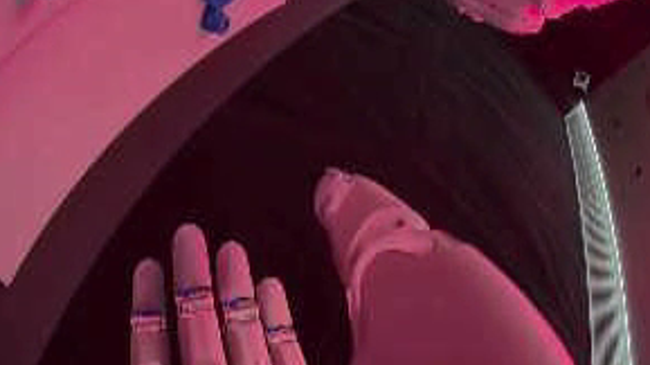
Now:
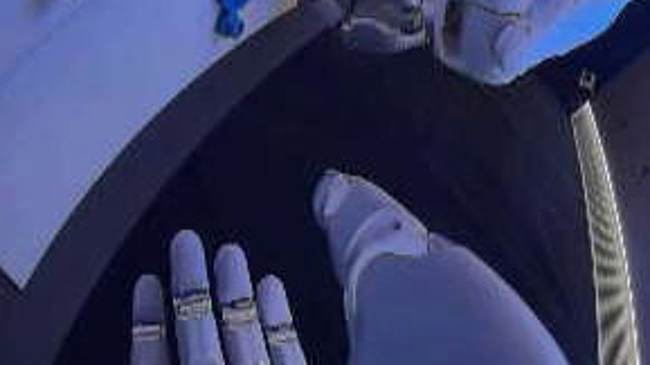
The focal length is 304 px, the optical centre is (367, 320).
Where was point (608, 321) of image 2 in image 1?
[602, 324]
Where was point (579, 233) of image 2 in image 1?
[573, 235]
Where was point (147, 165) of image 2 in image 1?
[132, 164]
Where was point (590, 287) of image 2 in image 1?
[583, 290]
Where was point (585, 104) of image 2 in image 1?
[579, 105]
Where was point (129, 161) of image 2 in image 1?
[113, 160]
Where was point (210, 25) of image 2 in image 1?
[195, 22]
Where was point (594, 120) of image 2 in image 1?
[588, 120]
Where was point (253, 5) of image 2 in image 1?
[238, 2]
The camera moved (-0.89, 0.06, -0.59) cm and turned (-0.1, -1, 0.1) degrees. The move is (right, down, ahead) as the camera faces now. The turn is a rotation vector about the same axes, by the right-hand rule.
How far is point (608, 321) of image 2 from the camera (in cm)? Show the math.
Match in image 1: (602, 324)
Lens distortion: too large to triangulate
Depth ≈ 120.4 cm
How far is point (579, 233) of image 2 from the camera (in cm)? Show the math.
Match in image 1: (573, 235)
Lens distortion: too large to triangulate
Depth ≈ 136.0 cm
